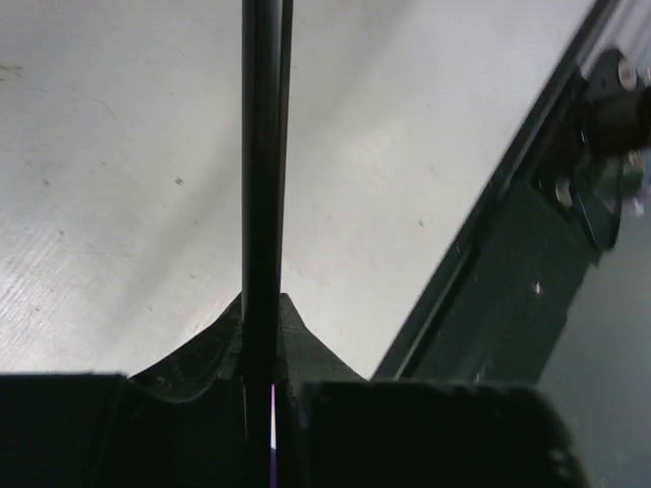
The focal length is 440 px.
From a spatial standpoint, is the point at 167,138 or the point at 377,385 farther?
the point at 167,138

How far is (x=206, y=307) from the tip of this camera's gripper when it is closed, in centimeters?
18.3

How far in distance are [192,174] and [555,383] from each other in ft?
1.361

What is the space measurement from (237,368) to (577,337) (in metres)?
0.496

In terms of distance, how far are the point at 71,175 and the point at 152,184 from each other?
0.052 meters

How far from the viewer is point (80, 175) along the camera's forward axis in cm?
28.0

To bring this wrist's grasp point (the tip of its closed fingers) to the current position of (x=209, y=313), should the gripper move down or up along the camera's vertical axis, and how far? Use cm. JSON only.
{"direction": "down", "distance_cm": 3.2}

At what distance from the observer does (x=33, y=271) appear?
10.49 inches

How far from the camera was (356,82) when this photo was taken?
375 millimetres

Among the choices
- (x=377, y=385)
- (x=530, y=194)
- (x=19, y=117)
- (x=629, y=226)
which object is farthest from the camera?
(x=629, y=226)

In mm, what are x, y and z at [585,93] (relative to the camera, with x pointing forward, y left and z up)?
(488, -271, 158)

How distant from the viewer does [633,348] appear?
20.69 inches

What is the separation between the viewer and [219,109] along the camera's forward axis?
32.3 cm

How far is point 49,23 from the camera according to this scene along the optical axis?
0.274 metres

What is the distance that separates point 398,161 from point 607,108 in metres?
0.232

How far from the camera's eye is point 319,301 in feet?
1.170

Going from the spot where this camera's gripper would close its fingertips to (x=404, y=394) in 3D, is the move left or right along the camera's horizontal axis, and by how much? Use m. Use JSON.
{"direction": "right", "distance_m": 0.026}

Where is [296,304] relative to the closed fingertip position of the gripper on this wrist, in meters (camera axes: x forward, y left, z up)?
(0.198, 0.003, -0.029)

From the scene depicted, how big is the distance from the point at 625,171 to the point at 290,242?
404mm

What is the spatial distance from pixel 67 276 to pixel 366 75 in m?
0.283

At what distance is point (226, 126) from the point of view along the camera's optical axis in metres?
0.325

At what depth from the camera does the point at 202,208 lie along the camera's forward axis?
31.7cm

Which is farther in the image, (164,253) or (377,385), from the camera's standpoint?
(164,253)

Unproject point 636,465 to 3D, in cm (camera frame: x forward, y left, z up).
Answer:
(52.4, -34.8, -24.9)

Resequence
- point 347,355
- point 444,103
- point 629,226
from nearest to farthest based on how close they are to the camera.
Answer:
1. point 347,355
2. point 444,103
3. point 629,226

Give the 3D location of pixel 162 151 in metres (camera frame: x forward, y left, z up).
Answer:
(0.304, 0.116, 0.066)

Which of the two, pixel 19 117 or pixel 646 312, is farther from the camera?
pixel 646 312
